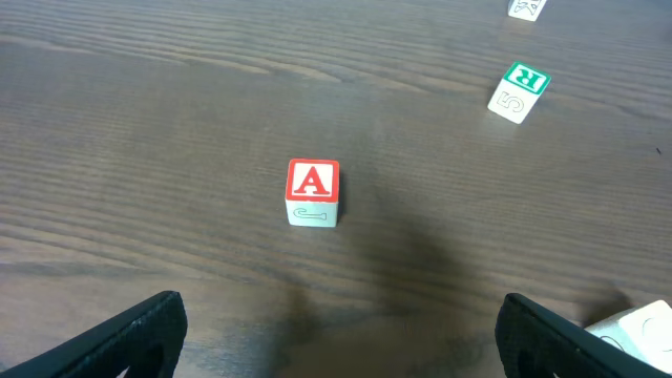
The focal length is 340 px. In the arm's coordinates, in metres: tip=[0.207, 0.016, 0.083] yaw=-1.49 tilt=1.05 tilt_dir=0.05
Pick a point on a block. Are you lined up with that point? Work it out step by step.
Block: pixel (313, 191)
Spot straight below the gripper: (327, 360)
Offset right in the image: about -0.011 m
Offset up in the image: about 0.082 m
Image right, in the arm's axes = (cos(yaw), sin(yaw)) = (cos(-1.49), sin(-1.49)) = (0.081, -0.997)
Image up, in the arm's axes = (-sin(yaw), cos(yaw)) = (0.997, 0.081)
Move = offset right * image right + offset up * image up = -0.011 * (0.081, -0.997) + 0.082 * (0.997, 0.081) = (0.081, 0.018) m
Target = tip + move = (0.207, 0.016) + (0.081, 0.018) = (0.288, 0.034) m
Distance to move = sqrt(0.081^2 + 0.018^2) = 0.083 m
Lined up (within 0.02 m)? 0.083 >= 0.02, so no
